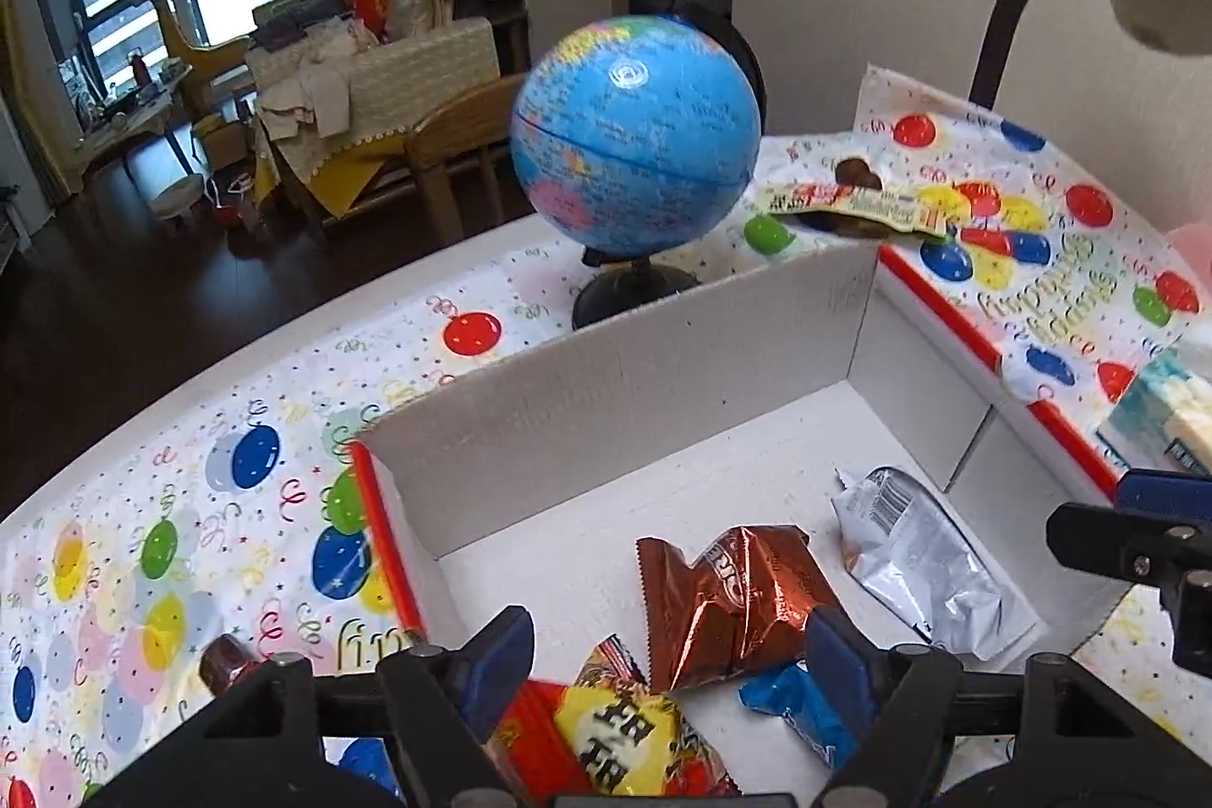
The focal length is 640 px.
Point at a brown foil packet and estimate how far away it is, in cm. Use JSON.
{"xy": [728, 606], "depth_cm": 25.7}
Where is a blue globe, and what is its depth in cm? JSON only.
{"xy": [635, 149], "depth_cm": 26.9}
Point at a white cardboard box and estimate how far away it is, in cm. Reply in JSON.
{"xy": [644, 386], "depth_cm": 31.1}
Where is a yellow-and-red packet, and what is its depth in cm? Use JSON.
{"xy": [610, 741], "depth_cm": 20.7}
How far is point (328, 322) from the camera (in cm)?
43.9
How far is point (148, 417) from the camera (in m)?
0.389
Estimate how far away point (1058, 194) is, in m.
0.454
